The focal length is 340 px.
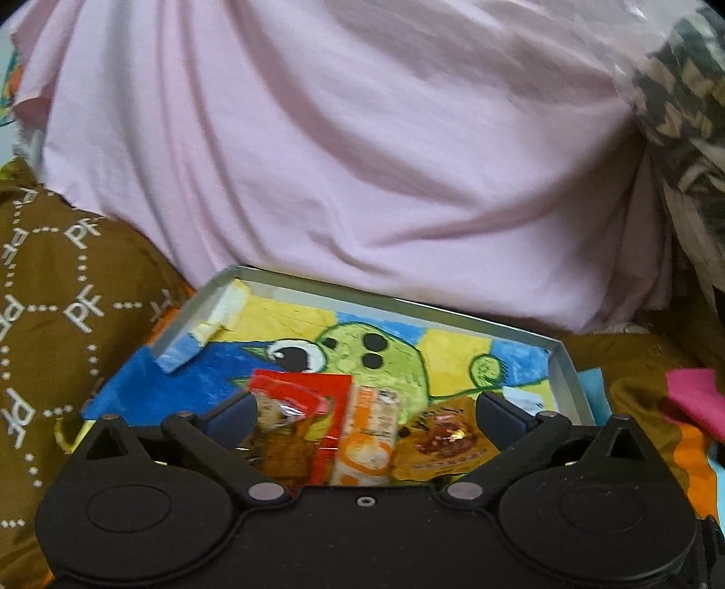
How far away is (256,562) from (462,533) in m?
0.037

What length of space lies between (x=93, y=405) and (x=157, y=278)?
5.12 inches

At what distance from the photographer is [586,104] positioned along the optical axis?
0.292 meters

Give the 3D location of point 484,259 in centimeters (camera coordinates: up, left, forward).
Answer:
(5.4, -11.9, 32.8)

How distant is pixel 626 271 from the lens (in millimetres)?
339

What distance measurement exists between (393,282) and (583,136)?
28.5cm

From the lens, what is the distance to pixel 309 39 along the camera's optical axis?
256 millimetres

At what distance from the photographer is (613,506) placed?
0.150 ft

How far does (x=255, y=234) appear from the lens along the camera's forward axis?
302mm

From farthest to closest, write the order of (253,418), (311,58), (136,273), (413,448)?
(311,58)
(136,273)
(413,448)
(253,418)

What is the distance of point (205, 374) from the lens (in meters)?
0.249

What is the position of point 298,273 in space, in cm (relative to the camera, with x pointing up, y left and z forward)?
(3.7, 6.4, 31.5)

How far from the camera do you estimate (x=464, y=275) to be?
320mm

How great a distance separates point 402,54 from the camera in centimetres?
27.4

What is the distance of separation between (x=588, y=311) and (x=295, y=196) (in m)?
0.340

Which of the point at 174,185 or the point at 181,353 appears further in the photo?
the point at 174,185

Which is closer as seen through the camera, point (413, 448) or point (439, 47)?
point (413, 448)

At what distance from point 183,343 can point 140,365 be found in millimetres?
48

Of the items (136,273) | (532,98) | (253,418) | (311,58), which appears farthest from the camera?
(532,98)

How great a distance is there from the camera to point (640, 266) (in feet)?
1.072

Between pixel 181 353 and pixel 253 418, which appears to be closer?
pixel 253 418

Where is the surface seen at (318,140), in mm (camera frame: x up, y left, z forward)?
(167, 46, 297)

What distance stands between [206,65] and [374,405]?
0.364 meters
